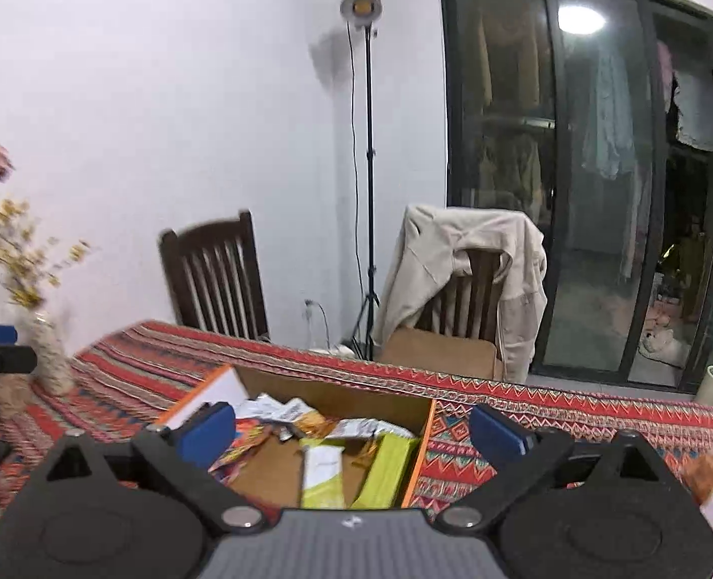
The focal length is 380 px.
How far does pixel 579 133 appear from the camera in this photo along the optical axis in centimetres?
184.1

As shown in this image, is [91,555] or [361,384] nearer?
[91,555]

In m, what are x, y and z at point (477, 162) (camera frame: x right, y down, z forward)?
(0.677, -0.720, 1.942)

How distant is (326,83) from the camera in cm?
173.7

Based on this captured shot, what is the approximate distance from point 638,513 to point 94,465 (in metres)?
0.11

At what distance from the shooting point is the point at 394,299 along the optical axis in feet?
4.32

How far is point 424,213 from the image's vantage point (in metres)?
1.24

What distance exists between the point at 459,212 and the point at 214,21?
3.534 feet

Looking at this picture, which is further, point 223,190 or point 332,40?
point 332,40

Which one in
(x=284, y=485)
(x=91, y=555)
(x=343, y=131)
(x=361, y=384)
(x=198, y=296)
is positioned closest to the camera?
(x=91, y=555)

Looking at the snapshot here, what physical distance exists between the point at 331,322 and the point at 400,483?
170.4 centimetres

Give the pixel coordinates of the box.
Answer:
[417,453]

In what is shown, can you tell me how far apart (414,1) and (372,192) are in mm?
1107

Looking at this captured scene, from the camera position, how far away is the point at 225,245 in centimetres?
118.6

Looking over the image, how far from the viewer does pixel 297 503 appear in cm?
37.8

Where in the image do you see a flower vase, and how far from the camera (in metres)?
(48, 352), 0.529 metres

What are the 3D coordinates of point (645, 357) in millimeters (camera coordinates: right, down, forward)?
(1925, 403, 1909)

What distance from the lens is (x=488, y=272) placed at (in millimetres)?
1199

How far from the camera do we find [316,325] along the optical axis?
1932 millimetres

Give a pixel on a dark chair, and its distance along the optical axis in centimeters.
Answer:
(216, 282), 115.5 centimeters
